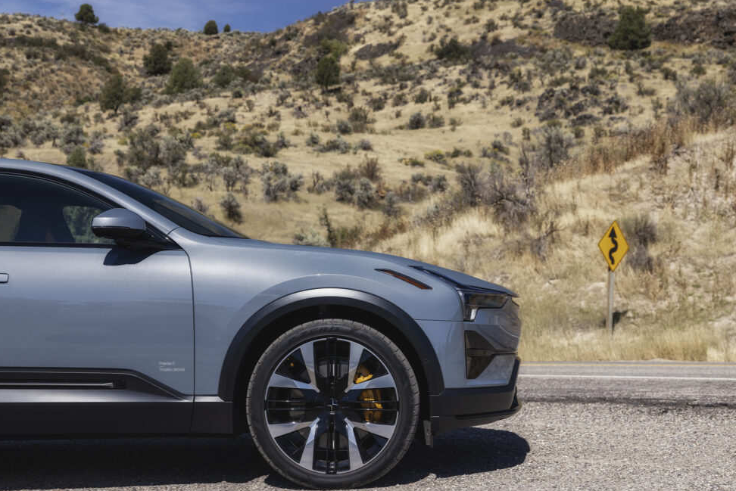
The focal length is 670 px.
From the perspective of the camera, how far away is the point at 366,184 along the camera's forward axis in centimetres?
2834

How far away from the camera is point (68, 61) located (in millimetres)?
71064

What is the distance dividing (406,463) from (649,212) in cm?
1426

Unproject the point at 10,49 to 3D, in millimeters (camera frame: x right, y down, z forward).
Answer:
(-37787, -20711, 70004)

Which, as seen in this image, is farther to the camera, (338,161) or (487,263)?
(338,161)

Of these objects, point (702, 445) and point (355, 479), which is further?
point (702, 445)

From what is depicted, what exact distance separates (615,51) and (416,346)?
180 ft

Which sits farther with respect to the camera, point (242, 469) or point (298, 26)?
point (298, 26)

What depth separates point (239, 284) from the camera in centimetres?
344

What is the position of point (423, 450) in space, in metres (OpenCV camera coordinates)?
(0.37, 1.36, 4.40)

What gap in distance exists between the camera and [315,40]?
236 feet

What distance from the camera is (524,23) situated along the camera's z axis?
61442 mm

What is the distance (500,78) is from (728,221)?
35.1 m

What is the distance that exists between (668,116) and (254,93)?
37533mm

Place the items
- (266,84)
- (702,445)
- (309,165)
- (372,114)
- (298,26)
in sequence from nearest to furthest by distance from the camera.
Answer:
1. (702,445)
2. (309,165)
3. (372,114)
4. (266,84)
5. (298,26)

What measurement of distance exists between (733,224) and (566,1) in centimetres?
5415

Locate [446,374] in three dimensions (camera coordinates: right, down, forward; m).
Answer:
(0.41, 0.67, 3.46)

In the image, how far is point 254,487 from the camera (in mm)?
3539

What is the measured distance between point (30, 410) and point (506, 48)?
5917cm

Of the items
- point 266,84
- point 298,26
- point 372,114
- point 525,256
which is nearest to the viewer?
point 525,256

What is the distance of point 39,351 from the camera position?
10.8ft

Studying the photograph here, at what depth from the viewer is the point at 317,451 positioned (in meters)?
3.41

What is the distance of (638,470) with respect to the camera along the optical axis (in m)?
3.84
